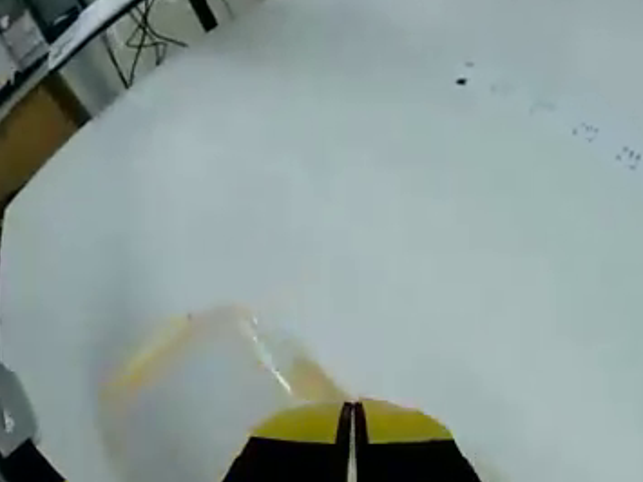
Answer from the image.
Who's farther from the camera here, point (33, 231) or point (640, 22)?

Point (33, 231)

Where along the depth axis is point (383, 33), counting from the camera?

41.7 cm

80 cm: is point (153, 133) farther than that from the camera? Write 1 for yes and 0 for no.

0

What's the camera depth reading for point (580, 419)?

15.4 cm

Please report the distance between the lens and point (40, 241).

41.5 cm

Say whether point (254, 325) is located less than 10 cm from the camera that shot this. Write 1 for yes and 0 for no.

0

